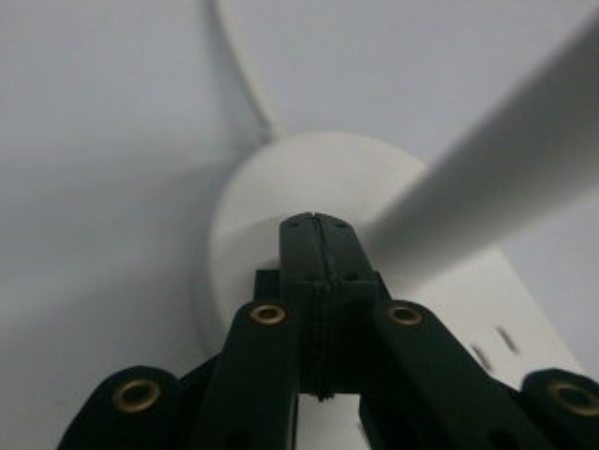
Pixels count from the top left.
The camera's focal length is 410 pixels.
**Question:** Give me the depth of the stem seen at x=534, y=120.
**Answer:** 2.6 inches

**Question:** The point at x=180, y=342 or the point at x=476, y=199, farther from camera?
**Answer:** the point at x=180, y=342

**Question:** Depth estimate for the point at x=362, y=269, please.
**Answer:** 3.2 inches

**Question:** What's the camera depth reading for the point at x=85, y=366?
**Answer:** 4.3 inches

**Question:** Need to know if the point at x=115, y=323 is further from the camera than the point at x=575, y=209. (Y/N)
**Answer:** N

